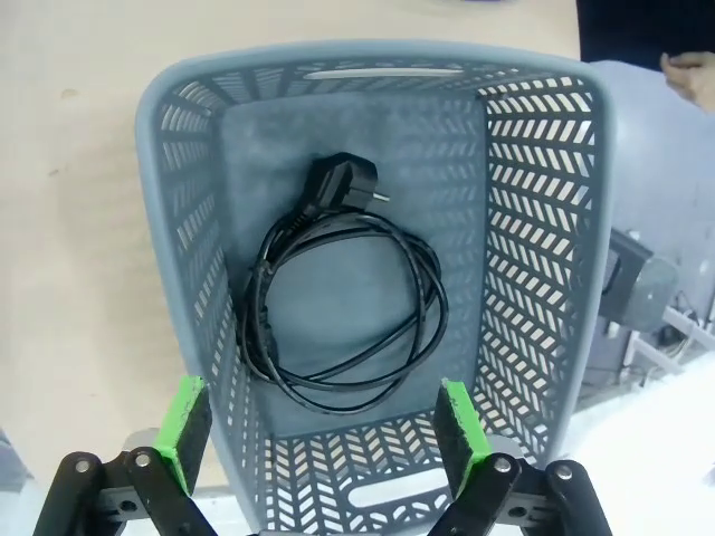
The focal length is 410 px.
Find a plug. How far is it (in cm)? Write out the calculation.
Position in the image: (341, 181)
Endpoints: (303, 188), (376, 177)
Apparent span = √((376 - 303)² + (188 - 177)²) = 74 px
Physical span ≈ 4.7 cm
Distance from the camera = focal length × physical span / apparent span = 410 × 4.7 / 74 = 26.0 cm
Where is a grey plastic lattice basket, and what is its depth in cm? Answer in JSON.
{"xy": [487, 140], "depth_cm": 28.3}
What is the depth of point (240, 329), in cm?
28.4
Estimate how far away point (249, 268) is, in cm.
28.0
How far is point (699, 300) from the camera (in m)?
1.798
